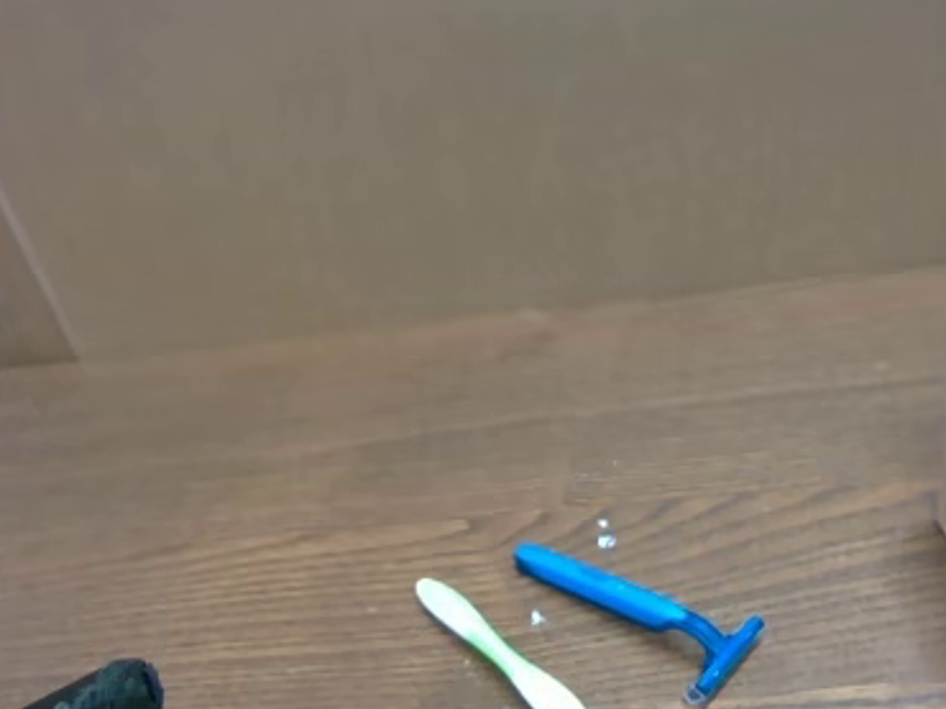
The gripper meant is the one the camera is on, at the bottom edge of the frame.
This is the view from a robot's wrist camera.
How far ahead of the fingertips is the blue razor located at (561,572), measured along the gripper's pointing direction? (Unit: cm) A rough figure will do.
Roughly 21 cm ahead of the tips.

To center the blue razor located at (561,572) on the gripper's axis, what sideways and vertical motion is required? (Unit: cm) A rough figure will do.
It's 1 cm to the left and 14 cm down.

